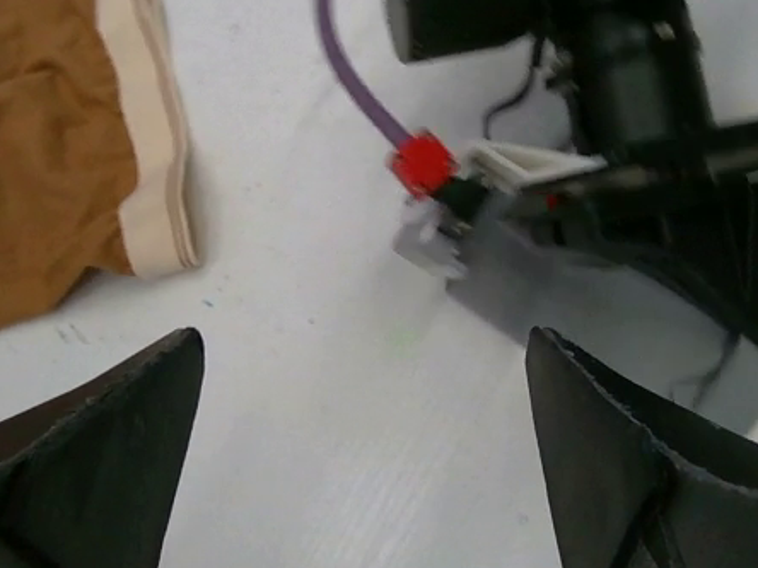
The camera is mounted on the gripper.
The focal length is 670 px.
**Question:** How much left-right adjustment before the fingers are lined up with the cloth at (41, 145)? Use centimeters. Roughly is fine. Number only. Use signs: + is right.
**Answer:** -21

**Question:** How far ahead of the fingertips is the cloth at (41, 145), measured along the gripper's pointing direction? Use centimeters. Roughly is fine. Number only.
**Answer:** 23

